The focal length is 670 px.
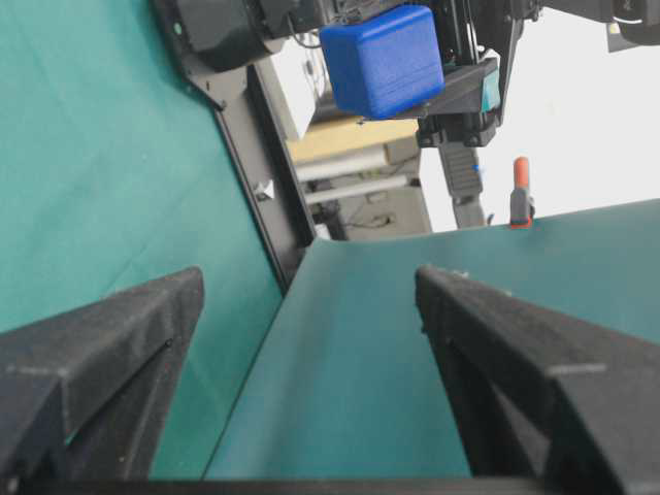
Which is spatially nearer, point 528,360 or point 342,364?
point 528,360

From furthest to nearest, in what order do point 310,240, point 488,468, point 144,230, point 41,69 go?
point 310,240 → point 144,230 → point 41,69 → point 488,468

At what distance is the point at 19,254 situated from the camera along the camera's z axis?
460mm

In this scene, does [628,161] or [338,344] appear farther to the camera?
[628,161]

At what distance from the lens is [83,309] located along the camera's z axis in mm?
117

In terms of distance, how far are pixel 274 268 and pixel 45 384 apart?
0.760 meters

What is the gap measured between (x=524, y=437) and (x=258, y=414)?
57.8 cm

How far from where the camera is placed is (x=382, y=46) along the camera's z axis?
0.283m

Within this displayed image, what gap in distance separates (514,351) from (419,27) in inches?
8.59

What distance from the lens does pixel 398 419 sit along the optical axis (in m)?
0.627

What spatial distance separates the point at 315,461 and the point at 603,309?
1.104ft

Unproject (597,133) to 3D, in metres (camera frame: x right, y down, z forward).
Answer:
(0.955, -0.432, 2.339)

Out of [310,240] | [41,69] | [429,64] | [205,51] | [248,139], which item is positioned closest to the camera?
[429,64]

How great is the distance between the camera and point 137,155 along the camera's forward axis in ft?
1.989

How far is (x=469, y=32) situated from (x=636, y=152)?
2.251 m

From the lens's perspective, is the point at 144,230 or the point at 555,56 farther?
the point at 555,56

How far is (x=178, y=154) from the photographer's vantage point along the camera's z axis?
67.1cm

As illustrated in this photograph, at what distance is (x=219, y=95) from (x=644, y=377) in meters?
0.686

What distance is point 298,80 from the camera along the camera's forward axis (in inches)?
43.44

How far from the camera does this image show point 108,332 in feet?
0.345

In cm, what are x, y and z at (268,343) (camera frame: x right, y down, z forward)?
(-6.4, 9.9, 76.3)

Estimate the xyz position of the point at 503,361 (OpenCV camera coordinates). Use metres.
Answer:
(0.029, 0.017, 0.108)

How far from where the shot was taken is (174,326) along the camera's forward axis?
13.4 centimetres
